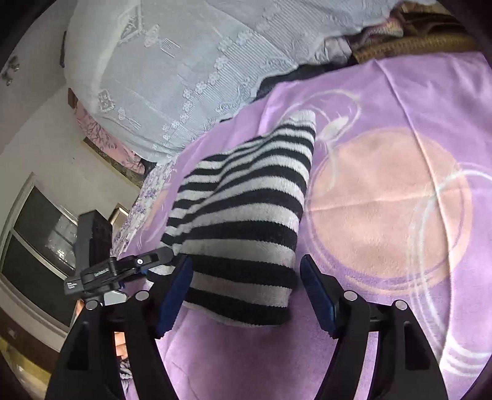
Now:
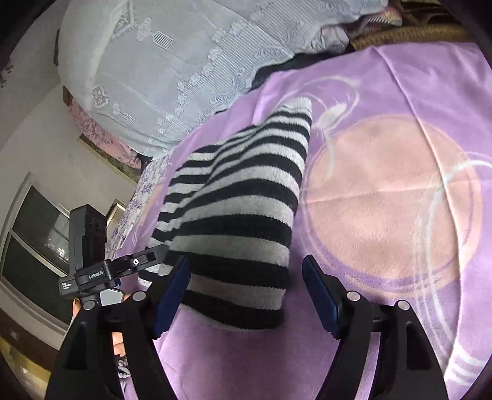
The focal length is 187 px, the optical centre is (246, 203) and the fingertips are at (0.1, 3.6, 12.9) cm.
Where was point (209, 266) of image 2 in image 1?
[221, 268]
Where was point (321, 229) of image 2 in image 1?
[323, 234]
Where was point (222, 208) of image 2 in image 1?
[234, 214]
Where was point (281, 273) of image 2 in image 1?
[287, 273]
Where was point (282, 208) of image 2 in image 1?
[289, 215]
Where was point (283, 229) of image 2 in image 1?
[290, 234]
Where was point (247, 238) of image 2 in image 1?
[258, 242]
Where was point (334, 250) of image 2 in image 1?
[336, 254]
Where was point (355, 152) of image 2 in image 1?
[356, 164]
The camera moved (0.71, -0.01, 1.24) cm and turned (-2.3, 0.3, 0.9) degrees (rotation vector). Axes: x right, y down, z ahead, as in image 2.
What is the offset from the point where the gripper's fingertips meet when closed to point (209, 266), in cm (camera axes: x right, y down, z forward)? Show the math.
Match in image 1: (221, 268)
Lens distortion: too large to triangulate
Depth by eye ≈ 12.1 cm
Right of the camera ≈ -2.6 cm
Down from the camera ≈ 4.3 cm
From the fingertips = (right, down, depth) - fingertips = (-2.6, 4.3, 12.1) - (0.1, 3.6, 12.9) = (-2.7, 0.7, -0.8) cm
Between the fingers? maybe
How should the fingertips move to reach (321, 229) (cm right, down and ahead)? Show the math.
Match in image 1: (323, 234)
Lens distortion: small
Without the rotation = (323, 234) rotated by (2.3, -0.3, -0.9) degrees = (322, 225)
Disparity in y = 225 - 229 = -4 px, too small to triangulate
Depth by eye ≈ 12.9 cm
Right of the camera ≈ 5.5 cm
Down from the camera ≈ 1.9 cm
From the fingertips = (right, down, depth) - fingertips = (5.5, 1.9, 12.9) - (0.1, 3.6, 12.9) = (5.4, -1.7, 0.0) cm
Between the fingers? no
